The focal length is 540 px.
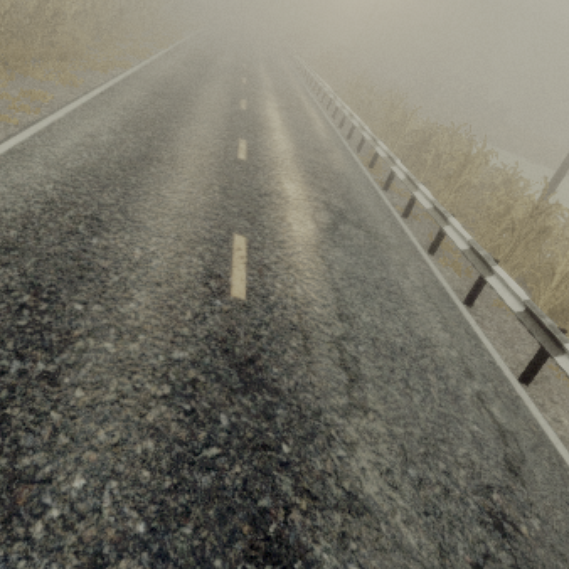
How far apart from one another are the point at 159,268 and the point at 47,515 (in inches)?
128

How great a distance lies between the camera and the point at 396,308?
742 cm

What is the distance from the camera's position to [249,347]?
17.0 feet

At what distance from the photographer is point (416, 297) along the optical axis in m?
8.13

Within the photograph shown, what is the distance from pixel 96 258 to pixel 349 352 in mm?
2868

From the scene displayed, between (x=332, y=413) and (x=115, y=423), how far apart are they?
6.36 ft

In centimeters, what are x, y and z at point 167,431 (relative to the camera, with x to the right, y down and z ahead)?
(-86, 105, 384)

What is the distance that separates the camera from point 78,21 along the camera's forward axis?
19002 millimetres

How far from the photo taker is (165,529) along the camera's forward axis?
10.4 ft

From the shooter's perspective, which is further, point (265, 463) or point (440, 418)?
point (440, 418)

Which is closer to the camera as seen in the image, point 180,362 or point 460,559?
point 460,559

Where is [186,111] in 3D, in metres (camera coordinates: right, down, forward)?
(-2.51, -4.35, 13.20)

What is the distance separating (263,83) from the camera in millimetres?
23517

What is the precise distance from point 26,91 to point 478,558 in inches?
443

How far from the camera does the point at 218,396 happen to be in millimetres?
4384

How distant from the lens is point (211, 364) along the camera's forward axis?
4712 mm

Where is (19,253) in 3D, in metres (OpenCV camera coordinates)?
(-2.67, -0.32, 5.13)

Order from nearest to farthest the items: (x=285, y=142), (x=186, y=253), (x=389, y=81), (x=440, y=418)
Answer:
1. (x=440, y=418)
2. (x=186, y=253)
3. (x=285, y=142)
4. (x=389, y=81)

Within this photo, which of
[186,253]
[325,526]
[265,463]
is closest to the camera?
[325,526]

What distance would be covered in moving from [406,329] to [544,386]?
2.15 m

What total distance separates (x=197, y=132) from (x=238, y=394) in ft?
28.3

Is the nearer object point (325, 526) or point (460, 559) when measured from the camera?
point (325, 526)

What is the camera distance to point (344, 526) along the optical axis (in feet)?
12.4
